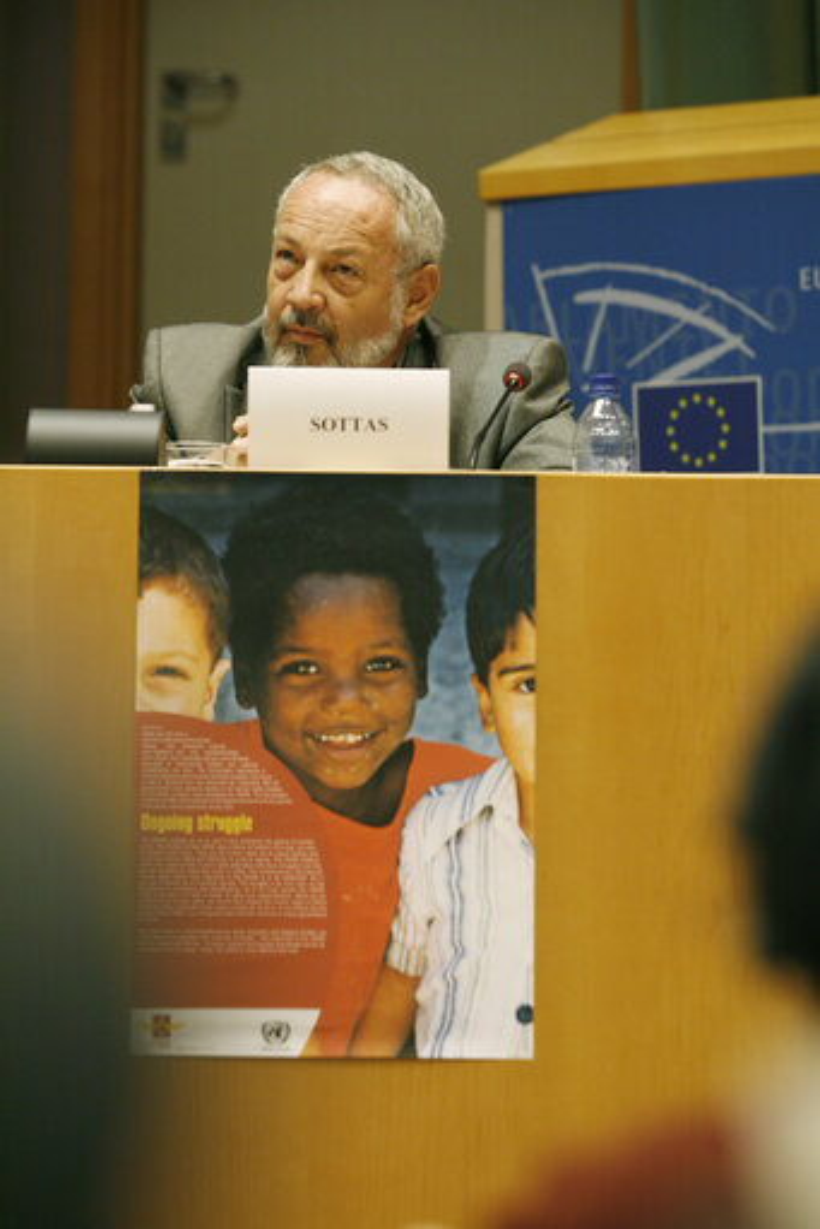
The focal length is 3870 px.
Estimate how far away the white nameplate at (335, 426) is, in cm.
405.2
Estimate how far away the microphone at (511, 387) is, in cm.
433.0
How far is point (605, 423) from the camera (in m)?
4.631
